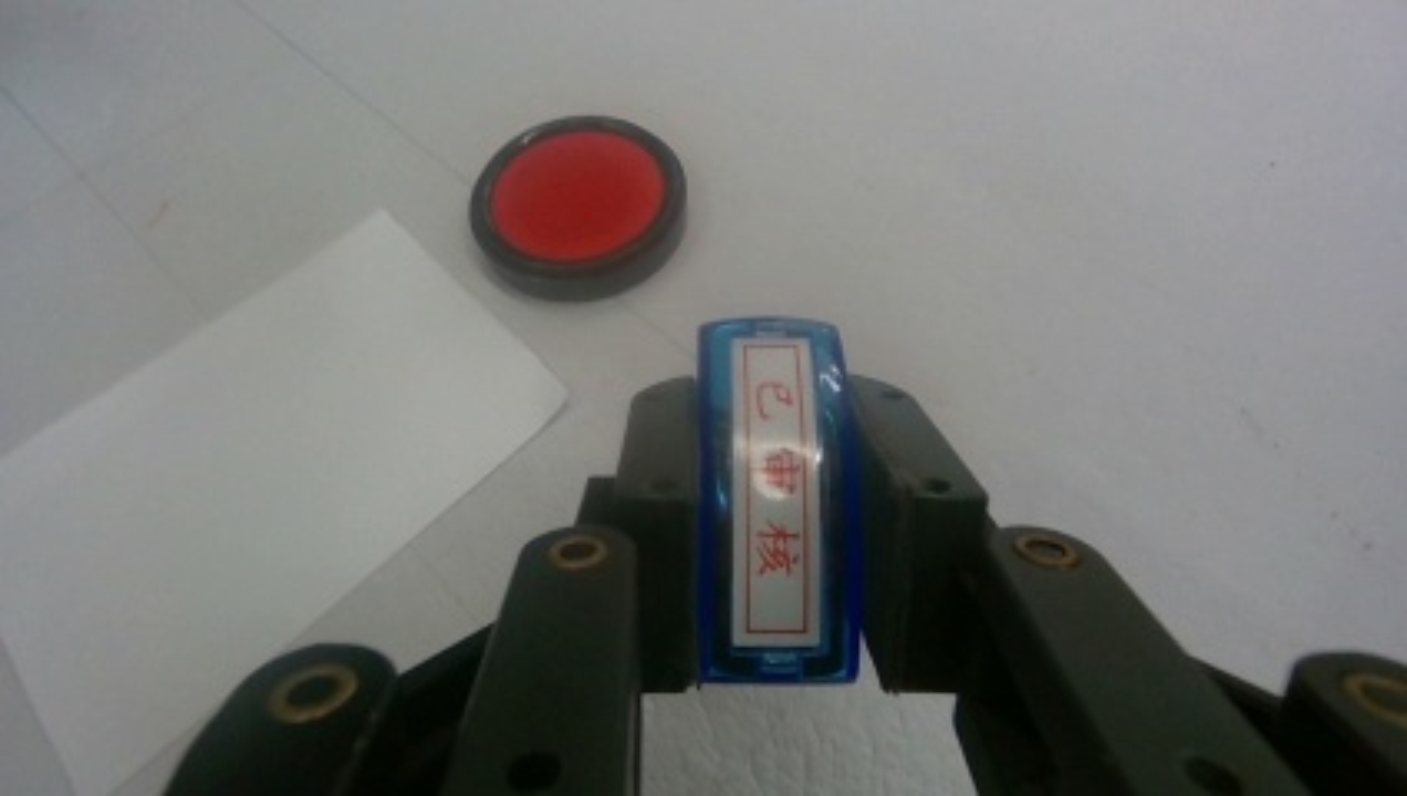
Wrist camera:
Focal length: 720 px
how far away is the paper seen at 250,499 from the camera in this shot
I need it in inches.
7.9 in.
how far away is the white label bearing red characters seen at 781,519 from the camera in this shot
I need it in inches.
3.5 in.
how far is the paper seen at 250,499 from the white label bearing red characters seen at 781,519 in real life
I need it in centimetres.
17.6 cm.
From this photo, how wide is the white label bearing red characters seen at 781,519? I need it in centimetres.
1.0 cm.
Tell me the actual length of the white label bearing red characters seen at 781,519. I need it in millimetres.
40 mm.
